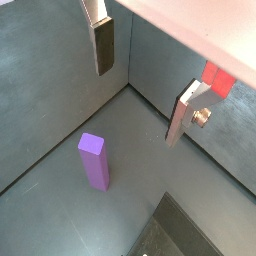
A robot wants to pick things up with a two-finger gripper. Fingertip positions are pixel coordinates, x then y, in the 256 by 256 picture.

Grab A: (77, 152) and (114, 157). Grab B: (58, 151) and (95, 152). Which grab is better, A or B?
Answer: A

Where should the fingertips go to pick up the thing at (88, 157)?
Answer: [[74, 149], [116, 166]]

